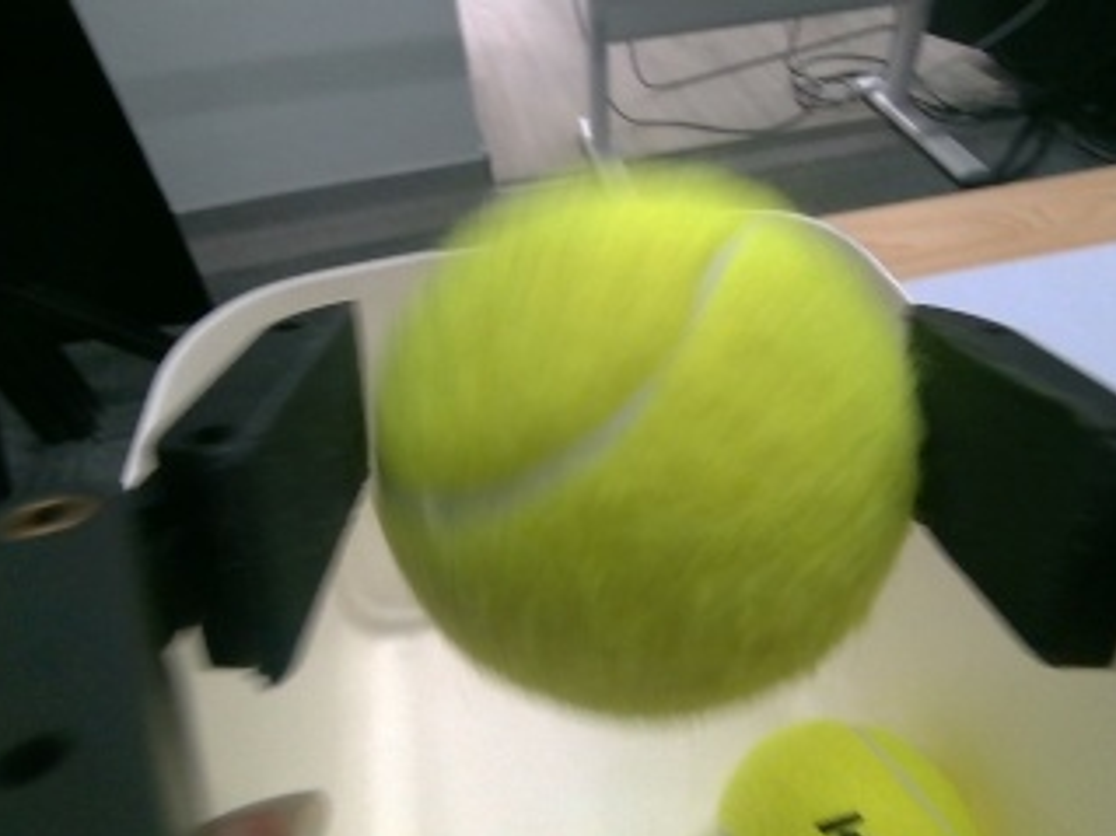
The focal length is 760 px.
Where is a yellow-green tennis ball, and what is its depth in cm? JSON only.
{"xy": [834, 781], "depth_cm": 20.9}
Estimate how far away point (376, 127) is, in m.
1.616
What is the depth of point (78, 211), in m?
1.107
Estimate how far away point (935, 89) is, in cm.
201.3
